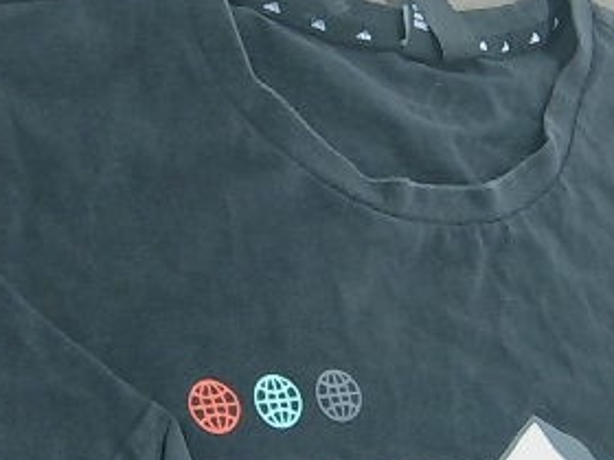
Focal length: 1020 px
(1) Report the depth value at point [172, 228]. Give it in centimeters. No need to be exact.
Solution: 34
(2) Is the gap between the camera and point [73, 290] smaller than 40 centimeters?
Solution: Yep.
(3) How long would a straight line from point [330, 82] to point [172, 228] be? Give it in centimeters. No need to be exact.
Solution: 10
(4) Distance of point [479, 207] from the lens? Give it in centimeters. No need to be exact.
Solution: 40
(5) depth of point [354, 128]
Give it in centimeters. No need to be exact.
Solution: 39
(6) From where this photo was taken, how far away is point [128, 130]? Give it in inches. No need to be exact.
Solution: 13
